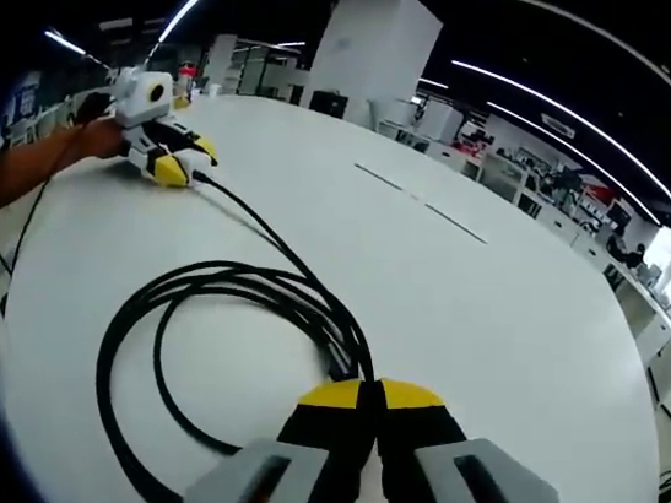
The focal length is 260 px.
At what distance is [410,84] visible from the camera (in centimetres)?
302.7

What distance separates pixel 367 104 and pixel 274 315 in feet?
10.417

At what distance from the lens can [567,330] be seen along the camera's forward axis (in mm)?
222

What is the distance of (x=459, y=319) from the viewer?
19.9 cm

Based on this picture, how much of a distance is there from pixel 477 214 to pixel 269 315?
49.6 cm

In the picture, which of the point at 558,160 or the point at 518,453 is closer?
the point at 518,453

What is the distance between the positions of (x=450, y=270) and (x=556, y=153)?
248.30 inches

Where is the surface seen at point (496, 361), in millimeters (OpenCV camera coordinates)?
(127, 88, 165)

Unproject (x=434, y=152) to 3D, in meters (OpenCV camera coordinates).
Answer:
(0.948, -0.994, 2.286)

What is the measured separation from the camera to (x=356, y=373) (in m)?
0.134

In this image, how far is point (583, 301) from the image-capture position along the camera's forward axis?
1.030ft

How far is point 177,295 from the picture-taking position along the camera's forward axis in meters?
0.145

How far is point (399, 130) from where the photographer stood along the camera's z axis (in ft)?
8.788

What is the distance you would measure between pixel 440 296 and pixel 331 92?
347.3 centimetres

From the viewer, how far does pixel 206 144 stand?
0.291 meters

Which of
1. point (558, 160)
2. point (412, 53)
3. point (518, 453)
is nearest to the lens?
point (518, 453)

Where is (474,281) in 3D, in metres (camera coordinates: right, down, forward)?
(0.153, 0.032, 0.257)

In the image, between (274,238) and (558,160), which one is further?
(558,160)

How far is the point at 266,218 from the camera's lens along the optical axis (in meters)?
0.254

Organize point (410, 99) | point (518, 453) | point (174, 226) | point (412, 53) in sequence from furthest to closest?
point (410, 99) → point (412, 53) → point (174, 226) → point (518, 453)

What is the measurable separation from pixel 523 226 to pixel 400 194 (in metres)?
0.425

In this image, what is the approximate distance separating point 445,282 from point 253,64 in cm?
746.4

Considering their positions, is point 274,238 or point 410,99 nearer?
point 274,238
